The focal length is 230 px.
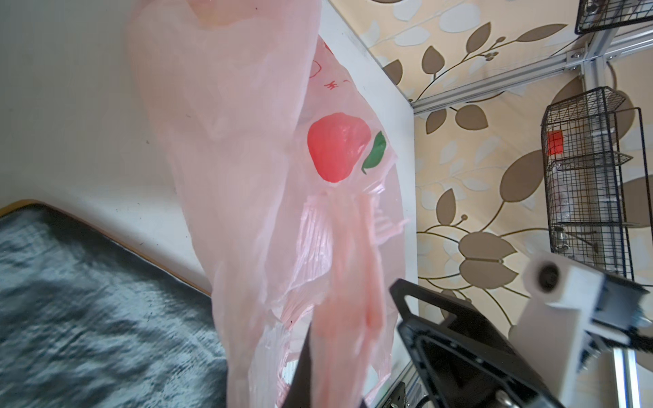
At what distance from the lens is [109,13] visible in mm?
169

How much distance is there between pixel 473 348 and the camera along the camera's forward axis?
14.4 centimetres

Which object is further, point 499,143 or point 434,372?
point 499,143

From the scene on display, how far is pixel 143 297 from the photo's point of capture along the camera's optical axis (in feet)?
0.537

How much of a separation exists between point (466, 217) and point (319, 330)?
0.747m

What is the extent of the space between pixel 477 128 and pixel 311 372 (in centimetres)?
82.4

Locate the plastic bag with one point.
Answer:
(247, 176)

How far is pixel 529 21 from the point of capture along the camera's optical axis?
47.6 cm

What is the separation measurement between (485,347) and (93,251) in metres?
0.256

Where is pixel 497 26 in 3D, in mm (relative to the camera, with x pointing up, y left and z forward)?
(357, -368, 488)

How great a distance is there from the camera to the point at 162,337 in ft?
0.569

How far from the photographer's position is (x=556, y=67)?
0.571 meters

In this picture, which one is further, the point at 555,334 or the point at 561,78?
the point at 561,78

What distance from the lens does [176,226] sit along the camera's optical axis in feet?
0.647

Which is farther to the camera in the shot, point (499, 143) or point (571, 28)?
point (499, 143)

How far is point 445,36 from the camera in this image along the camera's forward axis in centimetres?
51.4

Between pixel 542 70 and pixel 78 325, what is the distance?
928mm

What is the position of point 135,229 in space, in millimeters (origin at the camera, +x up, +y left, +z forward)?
(-18, 146, 174)
